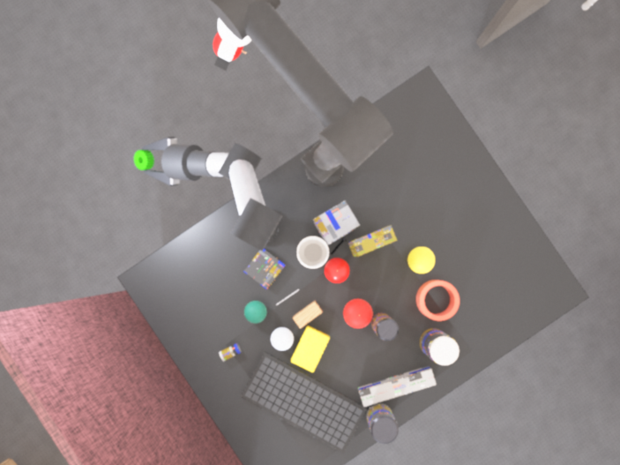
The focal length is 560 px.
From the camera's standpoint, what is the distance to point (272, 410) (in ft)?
4.62

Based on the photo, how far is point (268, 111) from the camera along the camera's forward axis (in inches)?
92.45

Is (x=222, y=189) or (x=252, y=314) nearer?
(x=252, y=314)

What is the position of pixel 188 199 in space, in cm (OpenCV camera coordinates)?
(-51.0, -13.6, 233.8)

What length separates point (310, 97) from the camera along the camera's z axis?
0.84 metres

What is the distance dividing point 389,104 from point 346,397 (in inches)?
30.09

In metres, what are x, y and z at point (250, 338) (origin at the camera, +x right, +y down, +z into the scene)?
(-0.155, 0.274, 1.435)

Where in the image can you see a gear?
(144,160)

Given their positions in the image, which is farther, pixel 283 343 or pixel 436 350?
pixel 283 343

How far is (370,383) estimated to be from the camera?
1.43 m

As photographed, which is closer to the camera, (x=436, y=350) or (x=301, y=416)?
(x=436, y=350)

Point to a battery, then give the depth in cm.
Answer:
(230,352), 140.9 cm

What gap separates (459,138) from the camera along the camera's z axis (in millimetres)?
1450

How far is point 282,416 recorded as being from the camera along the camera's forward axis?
1.41 m

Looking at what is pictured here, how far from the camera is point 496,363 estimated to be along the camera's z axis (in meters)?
2.29

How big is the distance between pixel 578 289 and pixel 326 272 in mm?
652

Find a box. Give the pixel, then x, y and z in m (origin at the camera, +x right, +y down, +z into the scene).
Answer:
[265, 268], at (-0.115, 0.092, 1.416)

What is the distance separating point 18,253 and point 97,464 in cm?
155.3

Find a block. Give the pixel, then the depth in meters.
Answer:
[307,314], 1.394 meters

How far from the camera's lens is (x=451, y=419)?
2.28 metres

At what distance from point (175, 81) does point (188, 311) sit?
1268 mm
